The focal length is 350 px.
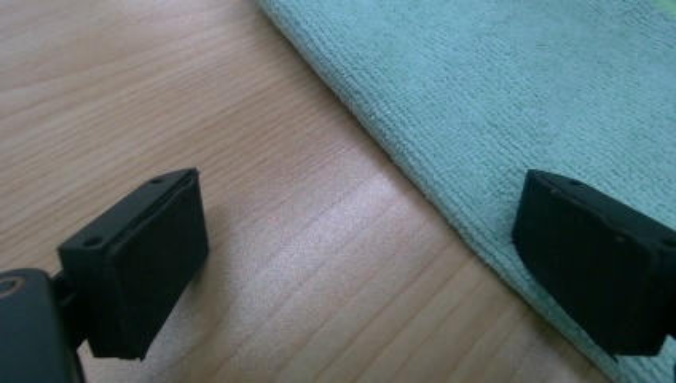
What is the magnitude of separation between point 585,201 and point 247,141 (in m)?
0.092

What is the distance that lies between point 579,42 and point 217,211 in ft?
0.459

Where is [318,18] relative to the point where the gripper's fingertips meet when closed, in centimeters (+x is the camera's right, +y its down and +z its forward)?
(-1.6, -5.8, 0.1)

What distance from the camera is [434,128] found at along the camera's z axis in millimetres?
102

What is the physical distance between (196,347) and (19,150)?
8.6cm

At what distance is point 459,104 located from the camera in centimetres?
10.7

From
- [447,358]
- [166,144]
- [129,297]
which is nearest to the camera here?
[129,297]

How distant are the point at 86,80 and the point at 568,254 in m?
0.154

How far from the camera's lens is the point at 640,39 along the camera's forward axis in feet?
0.418

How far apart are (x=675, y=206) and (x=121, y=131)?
16.7 cm

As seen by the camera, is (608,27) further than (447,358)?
Yes

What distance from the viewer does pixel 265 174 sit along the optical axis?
0.354 ft

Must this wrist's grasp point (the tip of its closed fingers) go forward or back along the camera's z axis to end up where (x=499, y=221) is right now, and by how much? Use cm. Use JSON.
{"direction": "back", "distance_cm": 2.0}

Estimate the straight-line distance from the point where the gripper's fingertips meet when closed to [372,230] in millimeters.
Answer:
14

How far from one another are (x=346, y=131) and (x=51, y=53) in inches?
4.39

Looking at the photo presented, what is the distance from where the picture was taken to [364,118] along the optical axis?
0.343 ft

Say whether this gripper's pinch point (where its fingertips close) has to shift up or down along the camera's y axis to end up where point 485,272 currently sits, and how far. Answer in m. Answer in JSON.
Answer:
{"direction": "down", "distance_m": 0.020}

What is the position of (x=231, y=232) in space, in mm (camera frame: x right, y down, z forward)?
(-31, 12, 100)

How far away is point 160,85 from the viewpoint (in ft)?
0.396

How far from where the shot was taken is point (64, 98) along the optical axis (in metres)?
0.117

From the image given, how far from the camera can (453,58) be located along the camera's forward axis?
114 millimetres

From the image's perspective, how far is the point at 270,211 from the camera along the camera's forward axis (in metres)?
0.103

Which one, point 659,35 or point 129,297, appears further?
point 659,35

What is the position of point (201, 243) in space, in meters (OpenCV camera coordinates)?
(-0.036, 0.014, 0.091)

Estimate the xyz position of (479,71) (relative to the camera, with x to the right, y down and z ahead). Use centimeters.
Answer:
(4.6, -4.0, 11.3)

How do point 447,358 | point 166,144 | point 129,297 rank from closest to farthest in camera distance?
1. point 129,297
2. point 447,358
3. point 166,144
